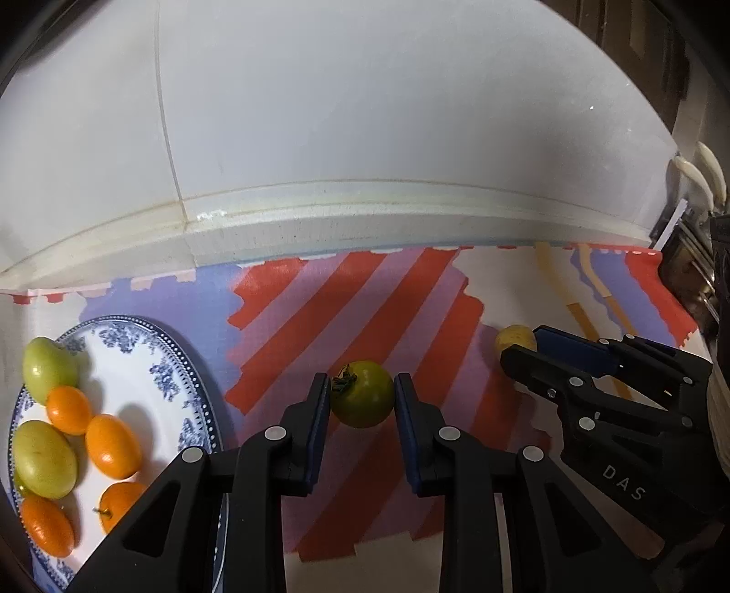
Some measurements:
Give the 3D distance separating the spot at column 250, row 251 and the blue-and-white plate located at column 137, row 370.

115 mm.

Answer this for the image: the green tomato located at column 362, row 404 closer to the camera than the patterned cloth located at column 283, row 320? True or false?

True.

What's the length of the vector from the white ledge located at column 365, row 214 to the green tomato located at column 362, row 404?

134 mm.

How far is the spot at column 160, row 412 from where the picture was taken?

117 mm.

